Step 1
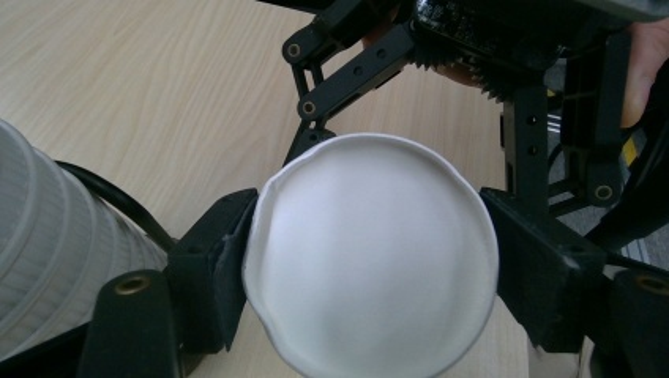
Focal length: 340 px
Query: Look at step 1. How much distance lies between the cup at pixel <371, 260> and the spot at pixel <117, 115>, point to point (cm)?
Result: 32.2 centimetres
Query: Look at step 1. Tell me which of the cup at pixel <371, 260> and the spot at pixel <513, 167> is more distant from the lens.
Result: the spot at pixel <513, 167>
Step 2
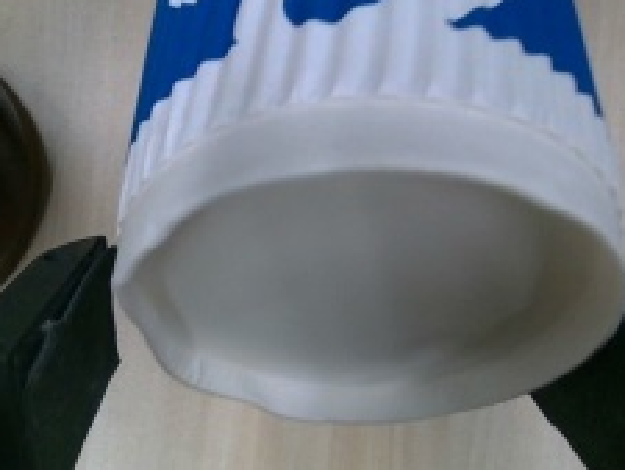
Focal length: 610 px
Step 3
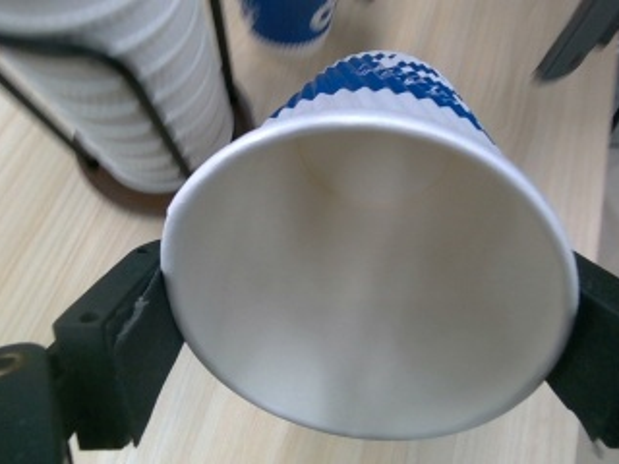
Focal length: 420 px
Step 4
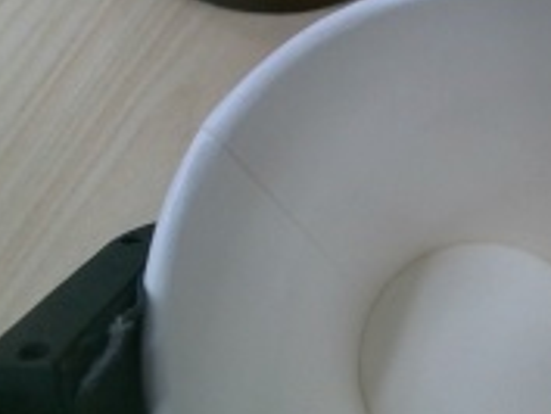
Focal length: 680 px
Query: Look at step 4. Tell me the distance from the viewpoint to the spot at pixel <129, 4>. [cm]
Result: 20.0 centimetres
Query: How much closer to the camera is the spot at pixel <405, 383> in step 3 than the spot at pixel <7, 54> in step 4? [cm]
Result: 10.3 centimetres
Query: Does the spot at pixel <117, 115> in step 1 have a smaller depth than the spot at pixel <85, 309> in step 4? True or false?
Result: false
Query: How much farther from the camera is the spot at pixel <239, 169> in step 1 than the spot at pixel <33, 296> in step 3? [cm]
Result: 6.5 centimetres
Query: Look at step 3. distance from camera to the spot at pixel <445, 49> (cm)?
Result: 29.6 centimetres
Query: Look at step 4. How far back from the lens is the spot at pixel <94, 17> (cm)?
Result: 20.1 centimetres
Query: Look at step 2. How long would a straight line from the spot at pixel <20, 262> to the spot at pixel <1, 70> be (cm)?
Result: 7.0 centimetres
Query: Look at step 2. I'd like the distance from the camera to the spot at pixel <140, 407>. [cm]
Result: 20.0 centimetres
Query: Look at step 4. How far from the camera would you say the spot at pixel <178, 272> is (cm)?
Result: 7.9 centimetres
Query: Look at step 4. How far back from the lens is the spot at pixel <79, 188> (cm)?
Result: 18.5 centimetres
